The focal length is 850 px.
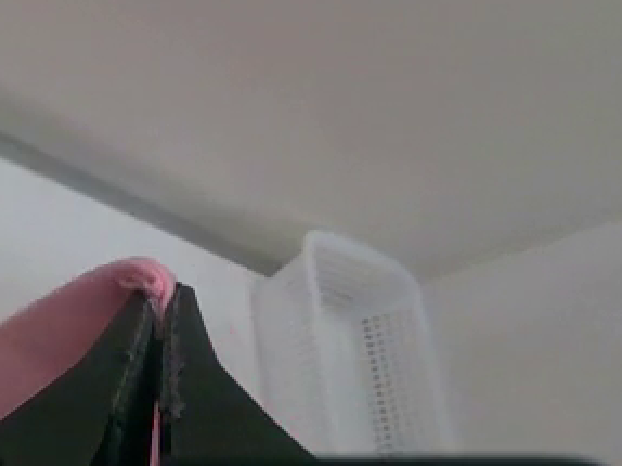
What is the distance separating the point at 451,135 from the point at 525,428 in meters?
0.413

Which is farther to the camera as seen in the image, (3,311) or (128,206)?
(128,206)

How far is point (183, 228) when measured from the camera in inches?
35.30

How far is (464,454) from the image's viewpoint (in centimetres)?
107.5

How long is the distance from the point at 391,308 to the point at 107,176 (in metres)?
0.455

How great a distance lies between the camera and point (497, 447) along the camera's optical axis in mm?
1056

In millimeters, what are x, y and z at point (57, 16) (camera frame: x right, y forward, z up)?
(-182, 590, 156)

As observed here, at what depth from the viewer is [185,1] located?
1.941 ft

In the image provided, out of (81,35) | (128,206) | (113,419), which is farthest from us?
(128,206)

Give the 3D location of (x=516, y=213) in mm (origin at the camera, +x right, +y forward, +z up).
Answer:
(229, 999, 23)

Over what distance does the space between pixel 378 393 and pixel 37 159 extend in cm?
55.9

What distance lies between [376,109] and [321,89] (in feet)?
0.205

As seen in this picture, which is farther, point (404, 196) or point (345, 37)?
point (404, 196)

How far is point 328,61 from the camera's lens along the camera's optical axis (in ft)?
2.229

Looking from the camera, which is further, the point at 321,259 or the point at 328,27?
the point at 321,259

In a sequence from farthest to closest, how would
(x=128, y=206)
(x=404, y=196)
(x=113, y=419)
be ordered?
(x=404, y=196) > (x=128, y=206) > (x=113, y=419)

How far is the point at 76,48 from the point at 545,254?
2.202 feet

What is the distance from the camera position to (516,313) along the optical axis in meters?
1.091

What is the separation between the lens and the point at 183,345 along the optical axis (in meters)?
0.112

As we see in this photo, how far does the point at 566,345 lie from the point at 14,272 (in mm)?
660

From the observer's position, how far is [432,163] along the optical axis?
86.3 cm

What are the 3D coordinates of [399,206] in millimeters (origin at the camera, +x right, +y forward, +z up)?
(94, 948, 29)

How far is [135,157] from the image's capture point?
78.5 cm
